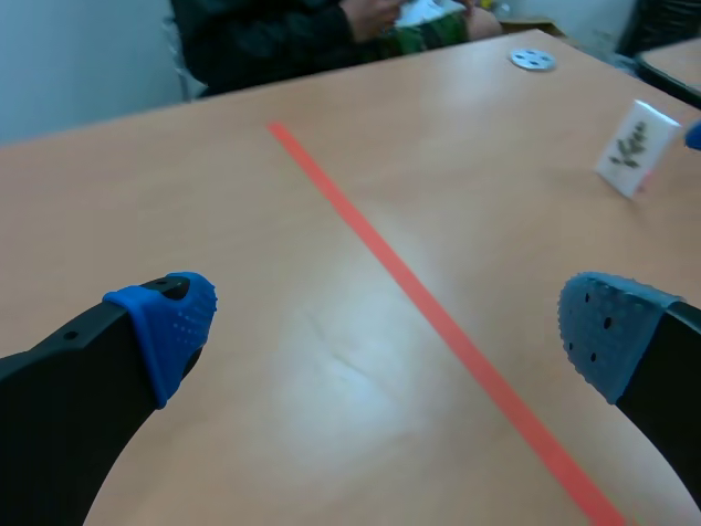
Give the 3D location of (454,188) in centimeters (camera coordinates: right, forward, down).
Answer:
(11.2, 46.7, -8.0)

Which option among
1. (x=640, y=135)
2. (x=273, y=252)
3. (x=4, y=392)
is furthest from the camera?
(x=640, y=135)

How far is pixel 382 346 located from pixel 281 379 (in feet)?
0.268

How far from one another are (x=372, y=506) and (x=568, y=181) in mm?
398

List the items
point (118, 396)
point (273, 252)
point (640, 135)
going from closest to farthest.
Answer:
1. point (118, 396)
2. point (273, 252)
3. point (640, 135)

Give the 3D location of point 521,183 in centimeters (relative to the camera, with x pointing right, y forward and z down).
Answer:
(18.7, 47.7, -8.7)

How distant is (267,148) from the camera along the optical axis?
49.7 cm

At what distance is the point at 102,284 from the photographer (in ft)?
1.209

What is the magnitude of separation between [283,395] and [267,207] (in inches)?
7.81

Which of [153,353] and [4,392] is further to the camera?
[153,353]

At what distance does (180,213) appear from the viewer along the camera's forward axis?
42.6 cm

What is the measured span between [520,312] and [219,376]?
250 millimetres

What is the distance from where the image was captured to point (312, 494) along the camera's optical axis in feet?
0.894

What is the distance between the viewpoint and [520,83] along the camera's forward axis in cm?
61.7

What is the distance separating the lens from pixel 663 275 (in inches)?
15.76

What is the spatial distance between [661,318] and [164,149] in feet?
1.668

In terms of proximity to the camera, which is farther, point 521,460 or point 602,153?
point 602,153

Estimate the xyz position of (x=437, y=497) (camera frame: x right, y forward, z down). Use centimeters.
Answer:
(5.6, 27.4, 15.1)

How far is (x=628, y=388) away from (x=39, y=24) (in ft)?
3.237

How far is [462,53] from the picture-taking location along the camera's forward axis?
2.189 feet

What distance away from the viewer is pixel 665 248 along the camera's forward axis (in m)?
0.423

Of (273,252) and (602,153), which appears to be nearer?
(273,252)

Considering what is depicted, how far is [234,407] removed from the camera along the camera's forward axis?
0.307 metres
